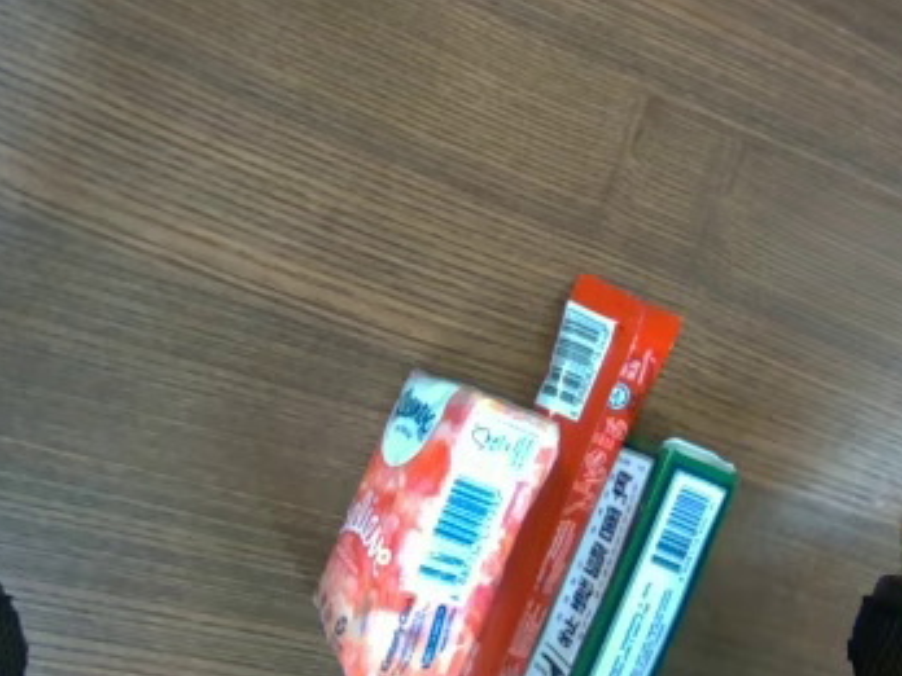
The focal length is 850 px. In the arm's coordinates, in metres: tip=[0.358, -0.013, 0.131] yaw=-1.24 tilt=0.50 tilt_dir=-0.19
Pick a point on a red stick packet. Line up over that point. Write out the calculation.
Red stick packet: at (615, 338)
Going straight down, the gripper lands at: (301, 432)
Gap right in the picture ~ 0.092 m
Gap up in the picture ~ 0.027 m
Picture right, in the arm's axes = (cos(yaw), sin(yaw)) = (cos(-1.24), sin(-1.24)) = (0.325, -0.946)
Picture up, in the arm's axes = (-sin(yaw), cos(yaw)) = (0.946, 0.325)
Move = gap right * picture right + gap up * picture up = 0.092 * (0.325, -0.946) + 0.027 * (0.946, 0.325) = (0.055, -0.078) m
Goal = tip + move = (0.358, -0.013) + (0.055, -0.078) = (0.413, -0.091) m
Length of the move = sqrt(0.055**2 + (-0.078)**2) = 0.095 m
Lined up before the move (within 0.02 m)? 0.095 >= 0.02, so no
